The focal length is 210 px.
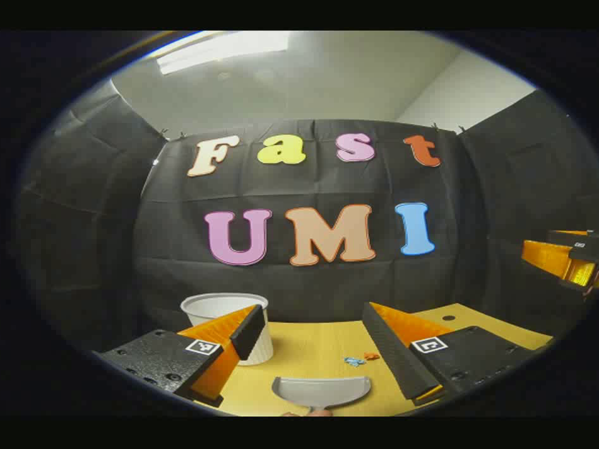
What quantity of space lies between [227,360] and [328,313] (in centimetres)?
76.5

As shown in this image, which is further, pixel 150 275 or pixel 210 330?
pixel 150 275

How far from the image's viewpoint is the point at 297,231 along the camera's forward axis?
0.807m

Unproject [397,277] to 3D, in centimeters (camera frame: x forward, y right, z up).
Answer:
(74.0, 41.1, -25.3)

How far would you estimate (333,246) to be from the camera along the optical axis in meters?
0.780

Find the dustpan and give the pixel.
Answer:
[320, 392]

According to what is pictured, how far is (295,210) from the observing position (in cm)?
82.2

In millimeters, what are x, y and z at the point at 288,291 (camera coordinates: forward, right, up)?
(770, -49, -310)

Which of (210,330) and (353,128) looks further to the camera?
(353,128)

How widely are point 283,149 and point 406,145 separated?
62.4 centimetres

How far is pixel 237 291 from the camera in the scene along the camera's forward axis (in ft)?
2.565

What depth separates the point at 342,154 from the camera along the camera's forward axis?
33.68 inches

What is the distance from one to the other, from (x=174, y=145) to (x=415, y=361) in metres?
1.395

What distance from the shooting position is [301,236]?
80.2 cm

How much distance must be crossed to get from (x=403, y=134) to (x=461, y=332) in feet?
3.632

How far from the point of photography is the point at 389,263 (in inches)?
29.57

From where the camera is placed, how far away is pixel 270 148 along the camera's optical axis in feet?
2.986
